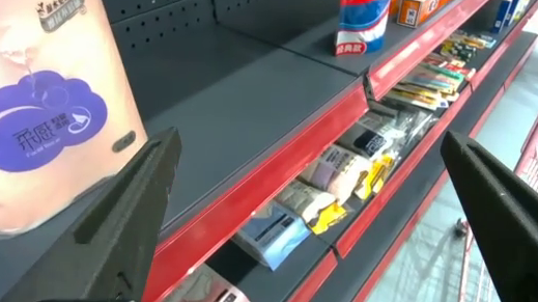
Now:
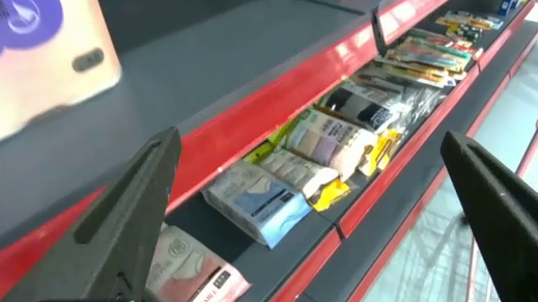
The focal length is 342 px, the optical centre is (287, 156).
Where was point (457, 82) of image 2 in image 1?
[450, 103]
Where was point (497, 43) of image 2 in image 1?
[489, 61]
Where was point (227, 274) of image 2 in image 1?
[233, 296]
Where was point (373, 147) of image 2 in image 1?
[368, 173]
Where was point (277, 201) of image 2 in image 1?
[278, 226]
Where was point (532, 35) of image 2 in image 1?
[527, 46]
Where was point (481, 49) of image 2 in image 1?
[473, 69]
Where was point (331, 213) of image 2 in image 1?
[328, 235]
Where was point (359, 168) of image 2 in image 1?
[355, 192]
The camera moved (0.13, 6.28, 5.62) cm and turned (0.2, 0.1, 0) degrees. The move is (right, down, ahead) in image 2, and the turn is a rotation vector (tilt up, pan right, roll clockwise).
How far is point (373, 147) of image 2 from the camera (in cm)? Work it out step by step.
Match in image 1: (368, 173)
Lens distortion: small
Without the rotation = (368, 173) rotated by (-0.2, -0.1, 0) degrees = (367, 174)
Shift in y = 174 − 147 = 27 px
Pixels from centre = 174 − 156 = 18 px
Depth = (focal length × move down − pixels from centre × move ahead) / shift = (342 × 6.28 − 18 × 5.62) / 27 = (2147.76 − 101.16) / 27 = 2046.6 / 27 = 75.8 cm
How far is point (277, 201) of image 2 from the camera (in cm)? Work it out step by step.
Match in image 1: (278, 226)
Lens distortion: small
Without the rotation = (278, 226) rotated by (-0.2, -0.1, 0) degrees = (277, 227)
Shift in y = 227 − 201 = 26 px
Pixels from centre = 227 − 156 = 71 px
Depth = (focal length × move down − pixels from centre × move ahead) / shift = (342 × 6.28 − 71 × 5.62) / 26 = (2147.76 − 399.02) / 26 = 1748.74 / 26 = 67.3 cm
